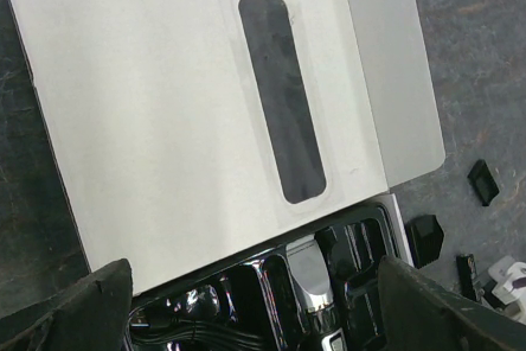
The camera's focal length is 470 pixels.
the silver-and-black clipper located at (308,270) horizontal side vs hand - right
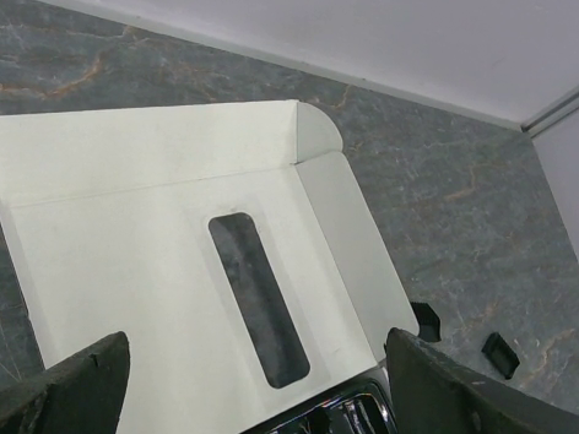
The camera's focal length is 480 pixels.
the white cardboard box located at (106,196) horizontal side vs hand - left
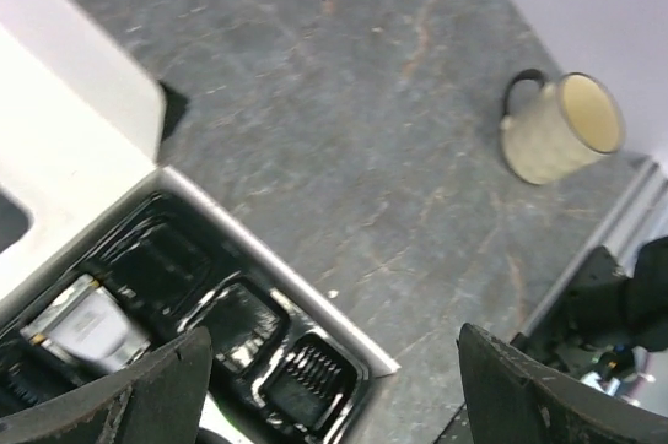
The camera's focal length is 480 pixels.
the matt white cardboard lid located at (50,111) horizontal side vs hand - left
